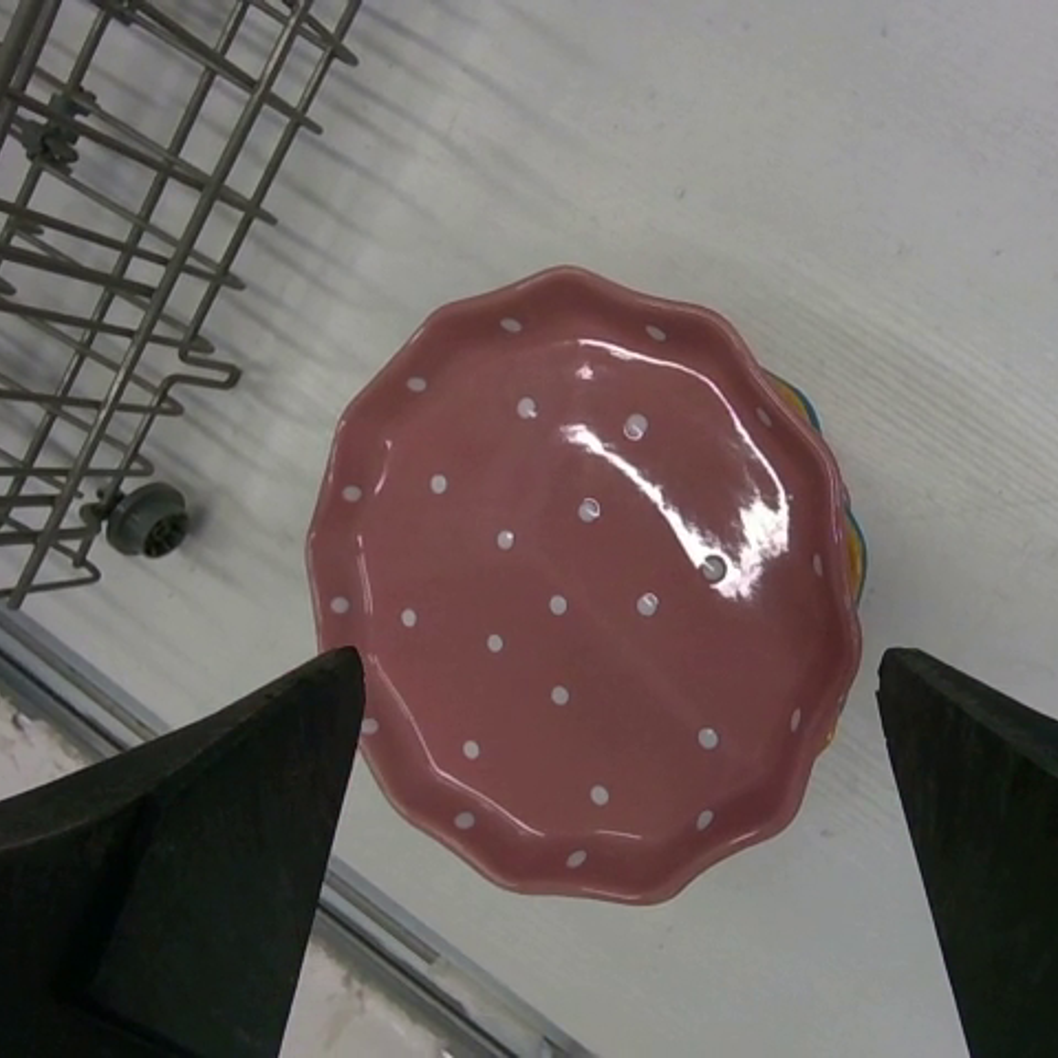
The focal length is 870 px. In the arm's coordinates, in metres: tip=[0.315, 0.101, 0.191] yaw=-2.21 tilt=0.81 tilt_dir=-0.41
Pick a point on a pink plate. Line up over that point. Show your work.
Pink plate: pixel (585, 594)
Spot straight below the gripper: (702, 596)
Gap right in the picture ≈ -0.038 m
Gap up in the picture ≈ -0.001 m
Picture right, in the arm's axes = (cos(yaw), sin(yaw)) = (cos(-2.21), sin(-2.21)) = (-0.597, -0.803)
Picture up, in the arm's axes = (-sin(yaw), cos(yaw)) = (0.803, -0.597)
Move = gap right × picture right + gap up × picture up = -0.038 × (-0.597, -0.803) + (-0.001) × (0.803, -0.597) = (0.022, 0.031) m
New position = tip + move = (0.315, 0.101) + (0.022, 0.031) = (0.337, 0.132) m
Length of the move = √(0.022² + 0.031²) = 0.038 m
Lined up already (within 0.02 m)? 0.038 ≥ 0.02, so no
